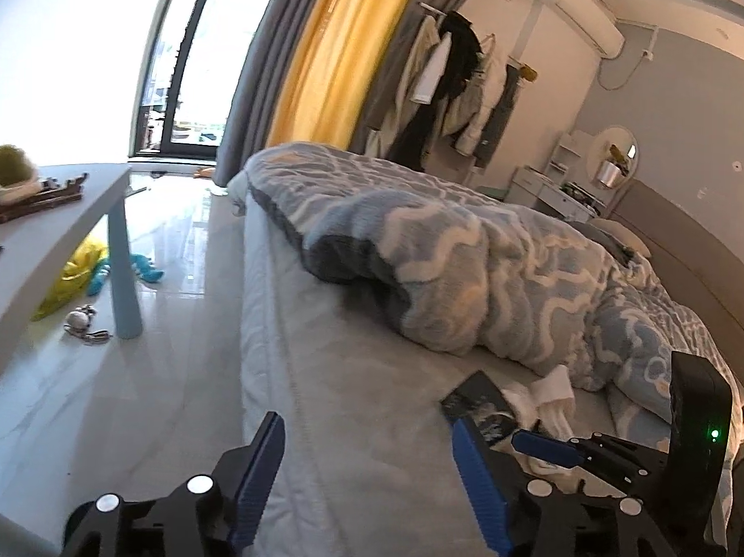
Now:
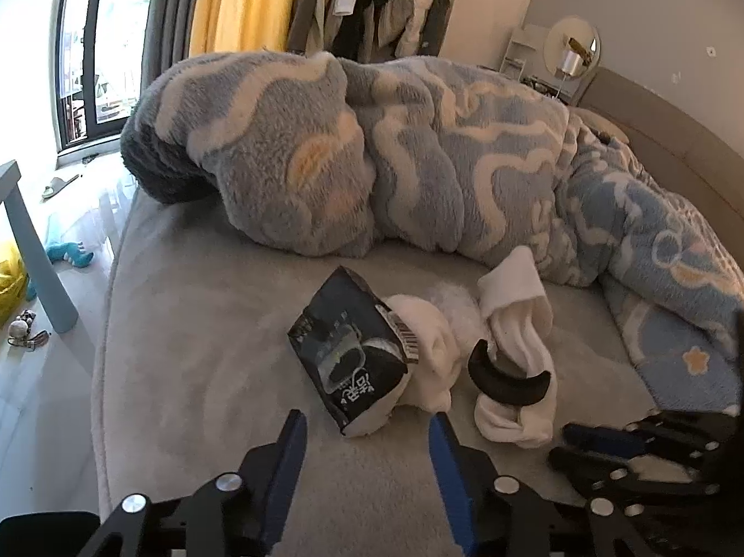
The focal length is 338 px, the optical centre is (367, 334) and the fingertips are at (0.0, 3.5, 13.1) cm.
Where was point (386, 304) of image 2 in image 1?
[500, 395]
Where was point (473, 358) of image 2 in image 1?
[531, 429]
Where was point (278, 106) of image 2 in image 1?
[458, 262]
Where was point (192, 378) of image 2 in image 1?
[387, 420]
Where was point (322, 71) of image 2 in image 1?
[478, 236]
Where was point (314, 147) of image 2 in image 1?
[470, 292]
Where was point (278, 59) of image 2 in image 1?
[457, 223]
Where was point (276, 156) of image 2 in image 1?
[452, 294]
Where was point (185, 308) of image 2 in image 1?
[372, 374]
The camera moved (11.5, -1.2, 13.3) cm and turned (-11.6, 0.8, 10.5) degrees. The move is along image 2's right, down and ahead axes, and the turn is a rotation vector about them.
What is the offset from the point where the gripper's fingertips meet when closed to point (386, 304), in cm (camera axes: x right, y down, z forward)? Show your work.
In image 1: (500, 395)
Lens distortion: too large to triangulate
Estimated depth ≈ 17.0 cm
Right of the camera = (x − centre x) × depth ÷ focal length = (386 − 367) × 17.0 ÷ 338 = 1.0 cm
Down from the camera = (y − centre y) × depth ÷ focal length = (304 − 334) × 17.0 ÷ 338 = -1.5 cm
From the fingertips = (right, down, depth) − fingertips = (1.0, -1.5, 17.0) − (0.0, 3.5, 13.1) = (1.0, -5.0, 3.9) cm
Between the fingers? no
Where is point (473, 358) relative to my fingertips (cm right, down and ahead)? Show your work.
In image 1: (531, 429)
Lens distortion: too large to triangulate
Estimated depth ≈ 19.1 cm
Right of the camera ≈ 6.2 cm
Down from the camera ≈ 1.4 cm
From the fingertips = (right, down, depth) − fingertips = (6.2, 1.4, 19.1) − (0.0, 3.5, 13.1) = (6.2, -2.1, 6.0) cm
Between the fingers? no
